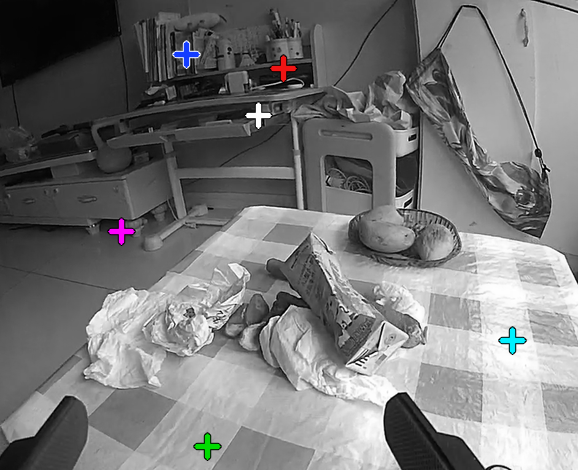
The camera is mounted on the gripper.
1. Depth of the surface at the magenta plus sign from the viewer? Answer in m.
1.75
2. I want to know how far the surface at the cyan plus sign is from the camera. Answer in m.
0.30
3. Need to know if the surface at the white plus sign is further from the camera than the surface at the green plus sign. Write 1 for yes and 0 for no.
1
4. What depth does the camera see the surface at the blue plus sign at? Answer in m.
1.46
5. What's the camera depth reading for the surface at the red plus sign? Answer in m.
1.40
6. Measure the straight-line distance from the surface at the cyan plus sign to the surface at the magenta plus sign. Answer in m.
1.78
